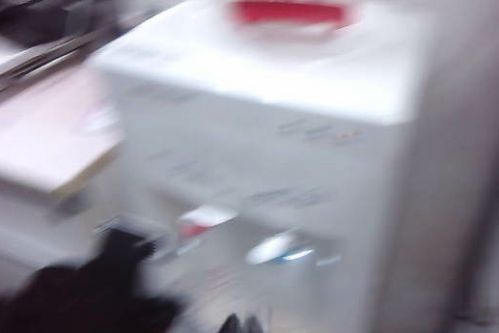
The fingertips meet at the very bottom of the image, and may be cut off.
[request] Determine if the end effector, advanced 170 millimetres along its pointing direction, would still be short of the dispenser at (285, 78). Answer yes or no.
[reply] yes
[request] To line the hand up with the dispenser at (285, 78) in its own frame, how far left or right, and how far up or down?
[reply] 7 millimetres right, 66 millimetres down
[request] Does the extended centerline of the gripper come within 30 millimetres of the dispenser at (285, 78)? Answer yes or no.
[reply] no
